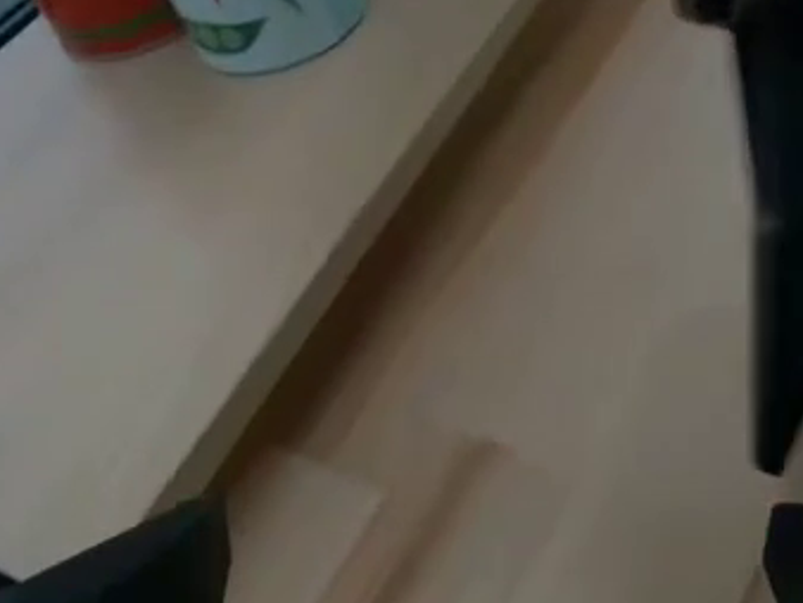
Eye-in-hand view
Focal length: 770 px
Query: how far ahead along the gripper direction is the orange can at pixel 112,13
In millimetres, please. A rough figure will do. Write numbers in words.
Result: One hundred ninety millimetres
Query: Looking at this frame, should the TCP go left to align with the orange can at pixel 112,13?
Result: Yes
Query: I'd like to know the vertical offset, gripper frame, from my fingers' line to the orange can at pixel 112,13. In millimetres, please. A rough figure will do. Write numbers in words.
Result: Up: ninety-four millimetres
